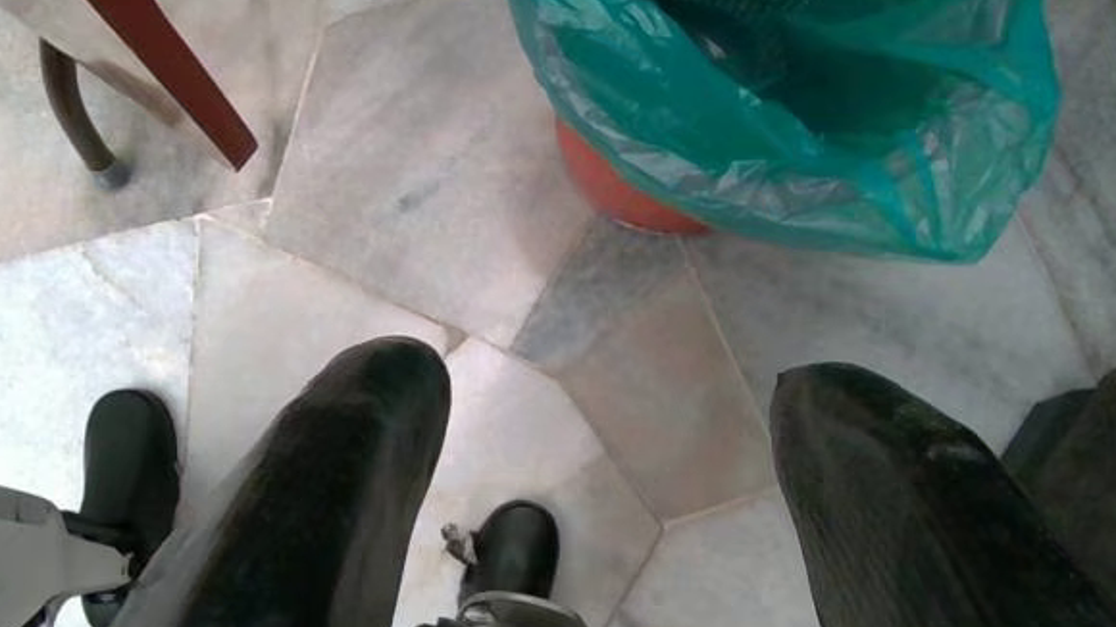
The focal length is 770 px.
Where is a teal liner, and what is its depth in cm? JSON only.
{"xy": [778, 56], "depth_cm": 61.0}
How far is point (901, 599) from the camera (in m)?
0.07
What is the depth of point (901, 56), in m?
0.45
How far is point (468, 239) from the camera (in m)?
0.66
